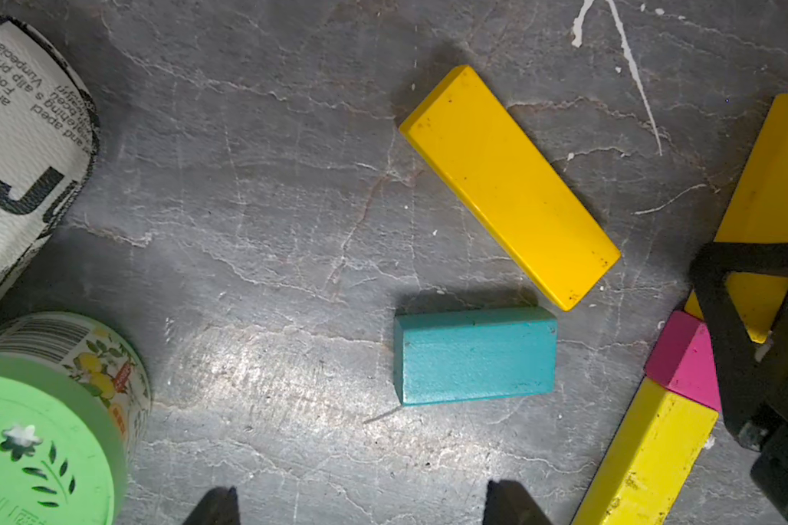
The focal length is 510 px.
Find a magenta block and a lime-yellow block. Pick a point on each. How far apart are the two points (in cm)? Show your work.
Magenta block: at (679, 365), depth: about 20.7 cm
Lime-yellow block: at (464, 132), depth: about 17.8 cm
Difference in the image plane: about 12.4 cm
Depth difference = 20.7 - 17.8 = 2.9 cm
Total distance = sqrt(difference in the image plane^2 + depth difference^2) = sqrt(12.4^2 + 2.9^2) = 12.7 cm
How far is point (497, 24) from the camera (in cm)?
18.8
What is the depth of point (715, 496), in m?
0.240
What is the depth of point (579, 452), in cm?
22.4
